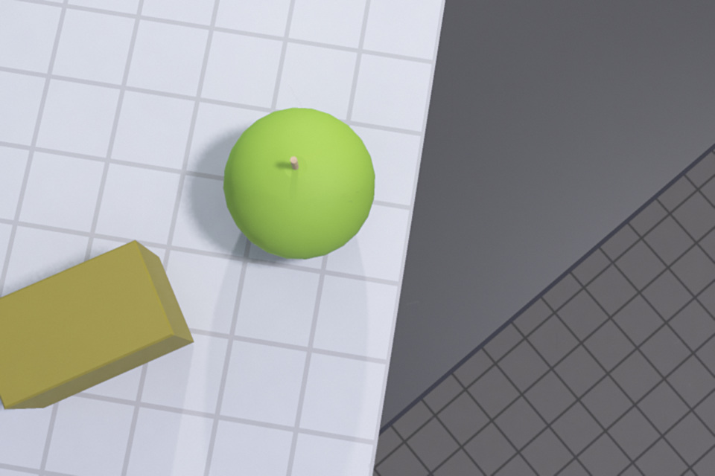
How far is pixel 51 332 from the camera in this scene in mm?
343

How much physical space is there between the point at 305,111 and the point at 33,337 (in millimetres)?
132

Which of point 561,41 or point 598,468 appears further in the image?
point 598,468

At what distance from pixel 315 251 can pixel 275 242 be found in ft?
0.054

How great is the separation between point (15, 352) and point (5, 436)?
58mm

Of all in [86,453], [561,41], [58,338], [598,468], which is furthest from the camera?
[598,468]

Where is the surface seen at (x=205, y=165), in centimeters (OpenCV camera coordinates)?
(-6.5, -3.1, 40.1)

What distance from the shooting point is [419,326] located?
38.9cm

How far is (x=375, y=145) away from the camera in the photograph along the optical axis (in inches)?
15.84

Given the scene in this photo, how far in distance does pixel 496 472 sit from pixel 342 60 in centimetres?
91.1

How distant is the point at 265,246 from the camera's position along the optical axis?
36.0cm

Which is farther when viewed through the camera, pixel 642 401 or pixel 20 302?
pixel 642 401

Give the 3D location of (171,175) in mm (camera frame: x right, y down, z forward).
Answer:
(-80, -27, 400)

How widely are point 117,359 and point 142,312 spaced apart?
0.063 ft

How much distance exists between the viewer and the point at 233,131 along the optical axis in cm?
40.3

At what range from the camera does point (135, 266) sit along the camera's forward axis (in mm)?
347

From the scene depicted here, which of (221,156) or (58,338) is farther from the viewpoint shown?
(221,156)

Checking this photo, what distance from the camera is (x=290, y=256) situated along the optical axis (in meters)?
0.363

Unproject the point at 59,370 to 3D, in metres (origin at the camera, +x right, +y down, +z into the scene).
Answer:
(-0.109, 0.049, 0.341)

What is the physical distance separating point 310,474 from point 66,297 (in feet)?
0.396

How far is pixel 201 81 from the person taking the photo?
40.7 cm

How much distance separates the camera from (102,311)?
1.131 ft

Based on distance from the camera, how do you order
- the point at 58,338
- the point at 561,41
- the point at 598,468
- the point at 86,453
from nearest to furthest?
1. the point at 58,338
2. the point at 86,453
3. the point at 561,41
4. the point at 598,468
